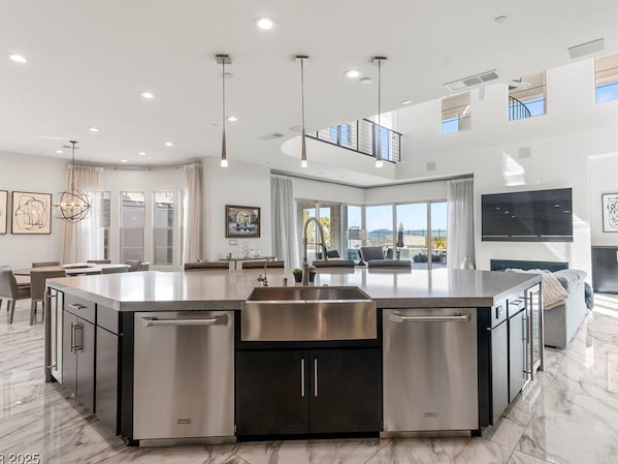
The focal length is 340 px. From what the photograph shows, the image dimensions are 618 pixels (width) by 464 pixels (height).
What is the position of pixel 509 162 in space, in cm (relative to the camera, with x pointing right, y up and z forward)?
(432, 150, 746)

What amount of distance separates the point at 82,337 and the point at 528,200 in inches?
309

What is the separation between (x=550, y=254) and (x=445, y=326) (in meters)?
6.31

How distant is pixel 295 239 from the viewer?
870 centimetres

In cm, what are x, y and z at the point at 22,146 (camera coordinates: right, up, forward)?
(-508, 152, 600)

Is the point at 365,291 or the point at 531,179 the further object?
the point at 531,179

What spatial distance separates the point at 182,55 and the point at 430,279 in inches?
112

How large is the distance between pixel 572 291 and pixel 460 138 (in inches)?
201

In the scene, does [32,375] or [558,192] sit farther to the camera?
[558,192]

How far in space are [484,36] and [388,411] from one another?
2863mm

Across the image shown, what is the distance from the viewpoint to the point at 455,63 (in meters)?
3.19

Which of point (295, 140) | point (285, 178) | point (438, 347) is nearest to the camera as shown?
point (438, 347)

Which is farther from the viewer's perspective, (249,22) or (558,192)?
(558,192)

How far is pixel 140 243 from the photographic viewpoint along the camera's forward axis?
7.66 meters

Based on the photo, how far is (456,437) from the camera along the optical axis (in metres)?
2.13

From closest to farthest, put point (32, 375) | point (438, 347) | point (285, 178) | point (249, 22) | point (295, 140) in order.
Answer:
point (438, 347) < point (249, 22) < point (32, 375) < point (295, 140) < point (285, 178)

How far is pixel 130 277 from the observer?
2920 mm

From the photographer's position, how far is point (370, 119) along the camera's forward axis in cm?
872

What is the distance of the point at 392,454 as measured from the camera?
196 centimetres

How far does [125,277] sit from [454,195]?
7955mm

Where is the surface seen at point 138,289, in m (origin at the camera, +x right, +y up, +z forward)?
(-1.13, -0.38, 2.27)

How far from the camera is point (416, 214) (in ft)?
32.5

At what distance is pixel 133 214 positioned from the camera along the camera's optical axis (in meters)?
7.65
